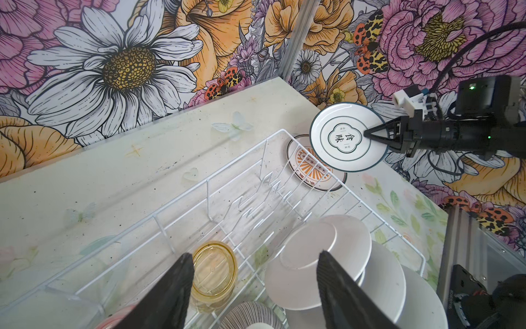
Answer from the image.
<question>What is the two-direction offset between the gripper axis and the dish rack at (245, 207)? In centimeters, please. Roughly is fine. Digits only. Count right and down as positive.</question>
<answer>[-2, 18]</answer>
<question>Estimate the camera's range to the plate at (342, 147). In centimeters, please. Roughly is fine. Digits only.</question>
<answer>46</answer>
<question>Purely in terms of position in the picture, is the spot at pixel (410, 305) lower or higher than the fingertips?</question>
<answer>lower</answer>
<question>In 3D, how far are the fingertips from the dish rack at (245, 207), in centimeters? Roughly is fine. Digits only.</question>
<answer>31</answer>
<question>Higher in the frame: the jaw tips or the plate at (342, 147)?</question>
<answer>the plate at (342, 147)</answer>
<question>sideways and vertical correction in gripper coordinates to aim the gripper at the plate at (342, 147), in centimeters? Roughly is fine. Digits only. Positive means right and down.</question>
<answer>[22, 10]</answer>
